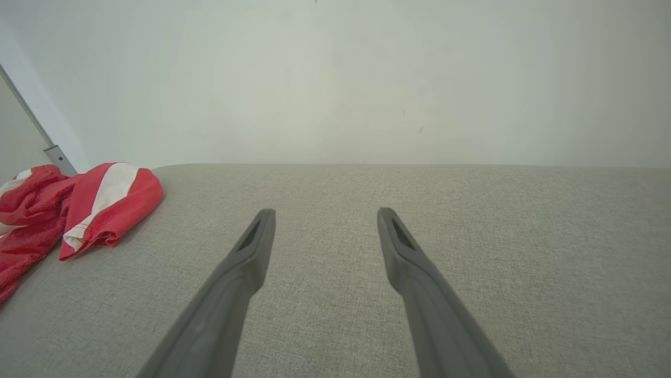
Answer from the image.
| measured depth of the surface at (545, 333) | 15.1 cm |
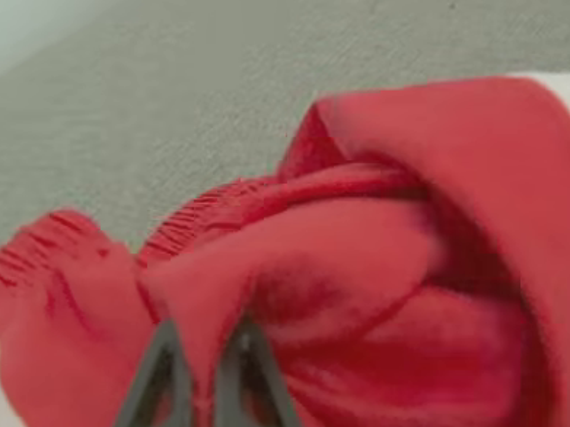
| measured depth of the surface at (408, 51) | 37.8 cm |
